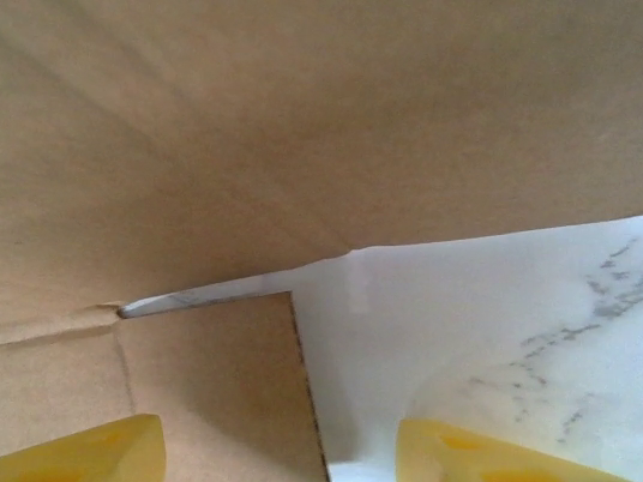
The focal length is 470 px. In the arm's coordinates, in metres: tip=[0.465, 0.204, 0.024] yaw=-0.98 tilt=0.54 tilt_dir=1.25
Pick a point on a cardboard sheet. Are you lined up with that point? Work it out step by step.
Cardboard sheet: at (218, 371)
Where the gripper would land: (294, 425)
Error right in the image ≈ -0.018 m
Error up in the image ≈ 0.011 m
Image right, in the arm's axes = (cos(yaw), sin(yaw)) = (cos(-0.98), sin(-0.98)) = (0.557, -0.830)
Image up, in the arm's axes = (-sin(yaw), cos(yaw)) = (0.830, 0.557)
Move = error right * image right + error up * image up = -0.018 * (0.557, -0.830) + 0.011 * (0.830, 0.557) = (-0.001, 0.021) m
Target = tip + move = (0.465, 0.204) + (-0.001, 0.021) = (0.464, 0.225) m
Length of the move = sqrt((-0.001)^2 + 0.021^2) = 0.021 m
Lined up (within 0.02 m)? 0.021 >= 0.02, so no
